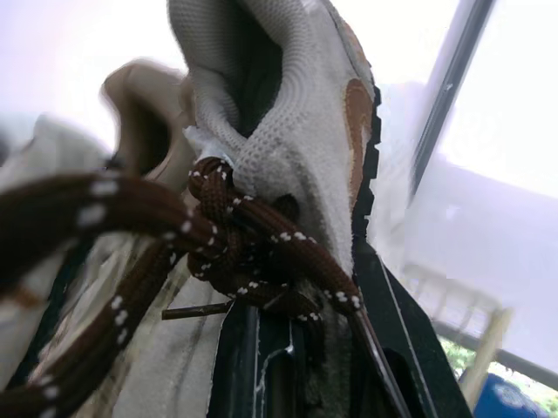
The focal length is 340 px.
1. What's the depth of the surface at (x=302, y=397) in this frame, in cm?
6.4 cm.
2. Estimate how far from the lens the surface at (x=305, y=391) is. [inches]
2.6 in.
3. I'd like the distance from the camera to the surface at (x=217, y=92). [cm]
8.5 cm.
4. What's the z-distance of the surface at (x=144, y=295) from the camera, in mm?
62 mm.
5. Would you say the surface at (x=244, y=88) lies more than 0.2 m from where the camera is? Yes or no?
No.
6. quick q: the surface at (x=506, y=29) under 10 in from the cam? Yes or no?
No.
